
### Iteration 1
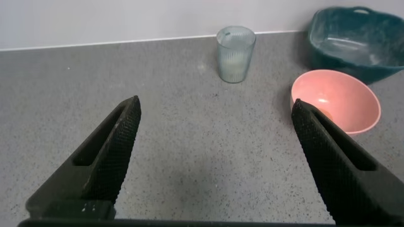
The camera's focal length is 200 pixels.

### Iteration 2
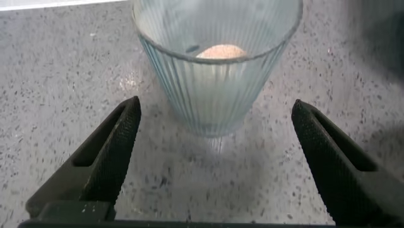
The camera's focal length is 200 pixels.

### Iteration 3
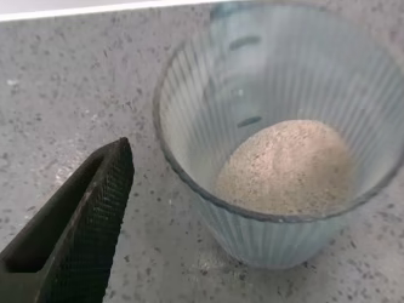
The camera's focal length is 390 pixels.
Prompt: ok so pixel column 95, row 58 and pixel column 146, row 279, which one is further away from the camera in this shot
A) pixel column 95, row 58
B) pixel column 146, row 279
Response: A)

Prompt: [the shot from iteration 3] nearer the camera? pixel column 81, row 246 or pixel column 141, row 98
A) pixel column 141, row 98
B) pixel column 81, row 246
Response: B)

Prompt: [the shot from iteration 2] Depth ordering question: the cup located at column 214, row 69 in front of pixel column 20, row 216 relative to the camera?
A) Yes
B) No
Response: A)

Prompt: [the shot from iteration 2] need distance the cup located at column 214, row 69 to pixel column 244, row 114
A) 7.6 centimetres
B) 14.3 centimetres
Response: A)

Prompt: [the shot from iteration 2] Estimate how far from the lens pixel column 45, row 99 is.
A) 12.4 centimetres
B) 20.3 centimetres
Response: B)

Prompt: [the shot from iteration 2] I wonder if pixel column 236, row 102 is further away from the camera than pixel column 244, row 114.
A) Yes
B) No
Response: B)

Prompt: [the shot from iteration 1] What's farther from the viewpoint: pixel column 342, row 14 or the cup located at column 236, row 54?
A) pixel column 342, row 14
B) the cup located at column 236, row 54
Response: A)

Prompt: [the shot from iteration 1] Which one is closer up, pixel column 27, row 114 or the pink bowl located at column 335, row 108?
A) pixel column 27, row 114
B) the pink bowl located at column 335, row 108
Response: B)

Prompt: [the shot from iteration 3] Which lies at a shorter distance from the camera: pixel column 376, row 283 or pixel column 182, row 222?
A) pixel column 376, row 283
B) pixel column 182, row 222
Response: A)

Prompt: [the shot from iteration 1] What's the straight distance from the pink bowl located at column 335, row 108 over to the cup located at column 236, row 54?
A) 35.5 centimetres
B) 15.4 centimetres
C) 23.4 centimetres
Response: C)

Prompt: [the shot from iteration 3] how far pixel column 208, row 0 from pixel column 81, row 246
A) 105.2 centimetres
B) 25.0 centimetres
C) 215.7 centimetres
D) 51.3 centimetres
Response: B)

